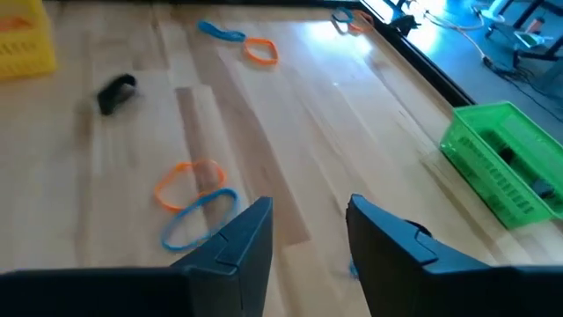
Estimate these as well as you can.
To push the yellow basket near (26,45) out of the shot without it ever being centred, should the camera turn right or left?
right
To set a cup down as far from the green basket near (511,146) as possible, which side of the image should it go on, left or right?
left
